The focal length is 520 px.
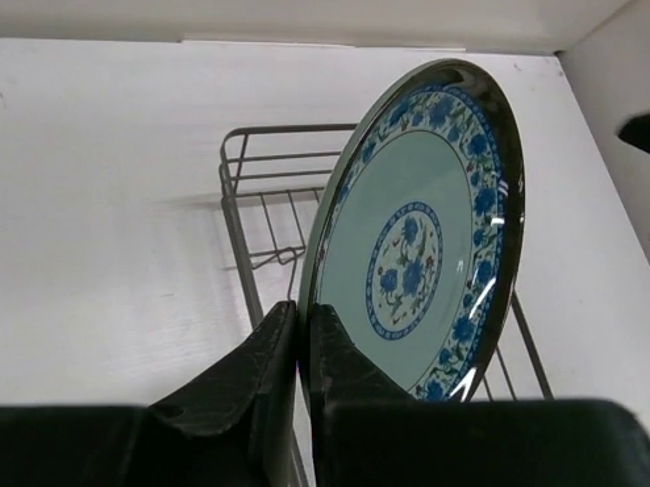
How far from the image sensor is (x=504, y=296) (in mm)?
236

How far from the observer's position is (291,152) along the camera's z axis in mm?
569

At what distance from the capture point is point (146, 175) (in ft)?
1.607

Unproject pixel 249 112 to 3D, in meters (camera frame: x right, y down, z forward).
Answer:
(-0.082, -0.142, 0.564)

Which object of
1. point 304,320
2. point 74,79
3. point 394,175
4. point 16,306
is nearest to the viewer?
point 304,320

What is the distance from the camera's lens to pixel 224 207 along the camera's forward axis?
1.642ft

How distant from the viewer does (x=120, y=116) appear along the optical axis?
0.499 meters

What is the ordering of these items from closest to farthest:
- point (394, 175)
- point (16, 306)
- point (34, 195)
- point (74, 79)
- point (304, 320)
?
point (304, 320) → point (394, 175) → point (16, 306) → point (34, 195) → point (74, 79)

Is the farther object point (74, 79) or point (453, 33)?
point (453, 33)

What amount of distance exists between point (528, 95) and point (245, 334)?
586 millimetres

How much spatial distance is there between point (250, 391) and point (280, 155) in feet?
1.606

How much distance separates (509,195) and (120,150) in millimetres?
385

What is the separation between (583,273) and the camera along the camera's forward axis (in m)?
0.705

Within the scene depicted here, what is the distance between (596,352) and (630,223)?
11.03 inches

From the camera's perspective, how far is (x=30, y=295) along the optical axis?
414mm

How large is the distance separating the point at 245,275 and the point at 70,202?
0.168 m

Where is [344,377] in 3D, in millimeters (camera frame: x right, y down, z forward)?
(3, 23, 89)

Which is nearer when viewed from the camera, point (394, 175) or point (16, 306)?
point (394, 175)

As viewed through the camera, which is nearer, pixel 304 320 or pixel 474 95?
pixel 304 320

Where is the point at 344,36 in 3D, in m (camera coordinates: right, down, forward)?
(0.024, -0.263, 0.658)

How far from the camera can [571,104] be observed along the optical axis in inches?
32.79

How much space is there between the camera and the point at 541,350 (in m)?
0.625

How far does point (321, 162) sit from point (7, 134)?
0.305 m
